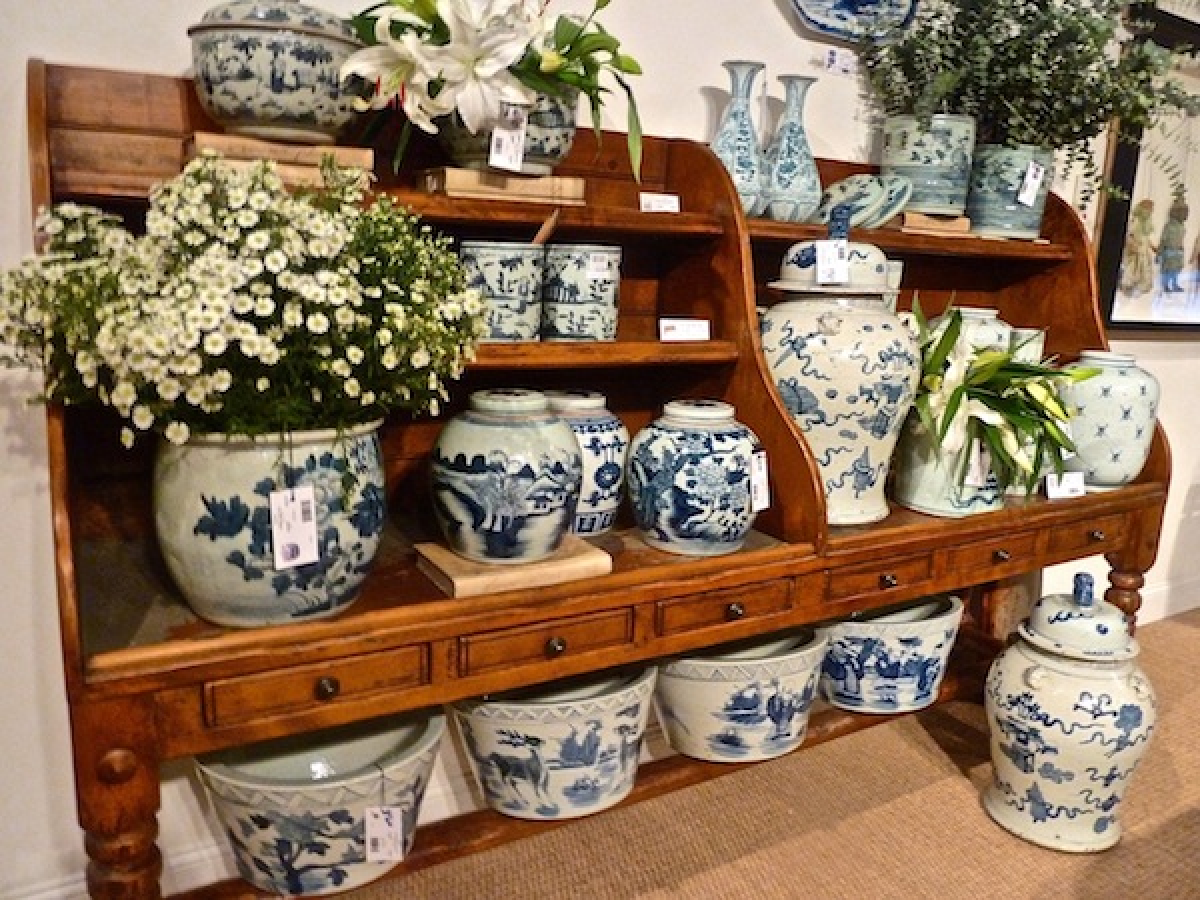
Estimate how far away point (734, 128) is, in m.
1.99
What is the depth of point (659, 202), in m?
1.67
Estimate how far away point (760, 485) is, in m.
1.54
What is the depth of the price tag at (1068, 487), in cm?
200.1
